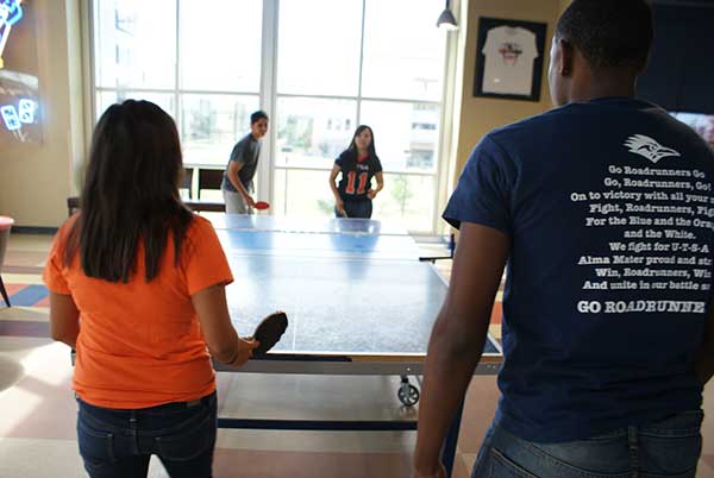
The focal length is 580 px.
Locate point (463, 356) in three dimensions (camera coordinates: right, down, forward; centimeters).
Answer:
(16, 18, 90)

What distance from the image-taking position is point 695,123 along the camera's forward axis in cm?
571

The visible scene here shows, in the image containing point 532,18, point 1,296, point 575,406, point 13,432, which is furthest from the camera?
point 532,18

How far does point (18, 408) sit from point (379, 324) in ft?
6.44

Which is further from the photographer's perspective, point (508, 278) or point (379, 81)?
point (379, 81)

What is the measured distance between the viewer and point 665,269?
0.86 meters

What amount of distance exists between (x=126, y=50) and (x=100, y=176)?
7184mm

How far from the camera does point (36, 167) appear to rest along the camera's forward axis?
23.5 ft

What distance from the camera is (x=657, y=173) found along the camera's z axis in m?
0.87

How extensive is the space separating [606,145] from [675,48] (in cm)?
605

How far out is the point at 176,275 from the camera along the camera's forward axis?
115cm

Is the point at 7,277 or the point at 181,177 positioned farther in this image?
the point at 7,277

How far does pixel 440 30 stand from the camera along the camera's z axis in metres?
7.58

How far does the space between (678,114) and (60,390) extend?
6.04 metres

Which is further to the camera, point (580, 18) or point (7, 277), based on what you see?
point (7, 277)

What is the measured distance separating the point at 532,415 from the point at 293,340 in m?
0.99

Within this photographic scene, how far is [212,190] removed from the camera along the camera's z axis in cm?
734

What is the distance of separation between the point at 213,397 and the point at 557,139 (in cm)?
96

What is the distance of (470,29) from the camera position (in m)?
6.95

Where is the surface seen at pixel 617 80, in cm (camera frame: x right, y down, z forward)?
(41, -25, 92)

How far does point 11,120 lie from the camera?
21.1ft

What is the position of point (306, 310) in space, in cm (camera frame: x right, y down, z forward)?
(-18, 26, 206)

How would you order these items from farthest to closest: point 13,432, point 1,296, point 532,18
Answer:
point 532,18 > point 1,296 > point 13,432
